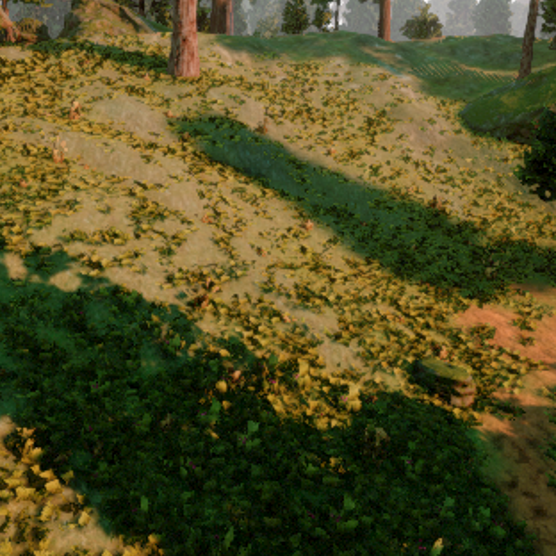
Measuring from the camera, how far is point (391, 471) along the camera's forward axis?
12.5 m

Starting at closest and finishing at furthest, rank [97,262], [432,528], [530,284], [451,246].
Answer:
1. [432,528]
2. [97,262]
3. [530,284]
4. [451,246]

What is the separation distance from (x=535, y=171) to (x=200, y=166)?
1194 centimetres

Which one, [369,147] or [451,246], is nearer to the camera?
[451,246]

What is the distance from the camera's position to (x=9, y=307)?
1272cm

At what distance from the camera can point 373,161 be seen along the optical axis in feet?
92.4

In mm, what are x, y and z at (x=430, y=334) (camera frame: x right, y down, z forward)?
(4517, 1564, 18224)

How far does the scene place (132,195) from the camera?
1764 cm

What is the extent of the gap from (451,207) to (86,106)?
55.0 feet

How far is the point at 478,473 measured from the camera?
13.3 meters

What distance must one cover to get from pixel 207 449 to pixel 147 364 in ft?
9.01

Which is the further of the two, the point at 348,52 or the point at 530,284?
the point at 348,52

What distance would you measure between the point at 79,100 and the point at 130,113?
2.38 meters

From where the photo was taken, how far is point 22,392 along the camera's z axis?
11.0 m

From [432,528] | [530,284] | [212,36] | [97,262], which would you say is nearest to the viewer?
[432,528]

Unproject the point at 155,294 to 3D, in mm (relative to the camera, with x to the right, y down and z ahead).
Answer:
(-3237, 377, 14806)

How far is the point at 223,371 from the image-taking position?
13.5 m

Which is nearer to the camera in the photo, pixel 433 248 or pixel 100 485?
pixel 100 485

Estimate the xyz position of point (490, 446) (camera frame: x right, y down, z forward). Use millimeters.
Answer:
(4840, 3777, 14417)

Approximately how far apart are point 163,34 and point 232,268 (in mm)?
24583

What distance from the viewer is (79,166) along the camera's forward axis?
18136mm

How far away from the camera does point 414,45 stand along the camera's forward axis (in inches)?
1829

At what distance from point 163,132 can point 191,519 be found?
56.0 ft
